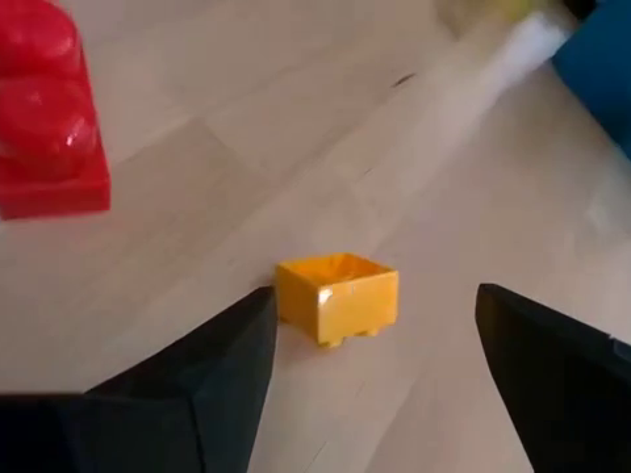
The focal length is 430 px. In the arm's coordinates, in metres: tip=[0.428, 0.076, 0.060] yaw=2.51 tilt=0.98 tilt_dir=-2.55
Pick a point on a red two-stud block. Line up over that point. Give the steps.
Red two-stud block: pixel (36, 112)
Going straight down, the gripper lands at: (313, 341)
Gap right in the image ≈ -0.091 m
Gap up in the image ≈ 0.050 m
Image right, in the arm's axes = (cos(yaw), sin(yaw)) = (cos(2.51), sin(2.51)) = (-0.807, 0.590)
Image up, in the arm's axes = (-sin(yaw), cos(yaw)) = (-0.590, -0.807)
Move = gap right · image right + gap up · image up = -0.091 · (-0.807, 0.590) + 0.050 · (-0.590, -0.807) = (0.044, -0.094) m
New position = tip + move = (0.428, 0.076) + (0.044, -0.094) = (0.472, -0.018) m
Length of the move = √(0.044² + (-0.094)²) = 0.104 m
Lined up to begin with (within 0.02 m)? 0.104 ≥ 0.02, so no
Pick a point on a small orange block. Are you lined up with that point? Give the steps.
Small orange block: pixel (335, 297)
Going straight down, the gripper lands at: (313, 341)
Gap right in the image ≈ 0.004 m
Gap up in the image ≈ 0.013 m
Image right, in the arm's axes = (cos(yaw), sin(yaw)) = (cos(2.51), sin(2.51)) = (-0.807, 0.590)
Image up, in the arm's axes = (-sin(yaw), cos(yaw)) = (-0.590, -0.807)
Move = gap right · image right + gap up · image up = 0.004 · (-0.807, 0.590) + 0.013 · (-0.590, -0.807) = (-0.011, -0.008) m
New position = tip + move = (0.428, 0.076) + (-0.011, -0.008) = (0.417, 0.068) m
Length of the move = √((-0.011)² + (-0.008)²) = 0.014 m
Lined up (within 0.02 m)? 0.014 < 0.02, so yes
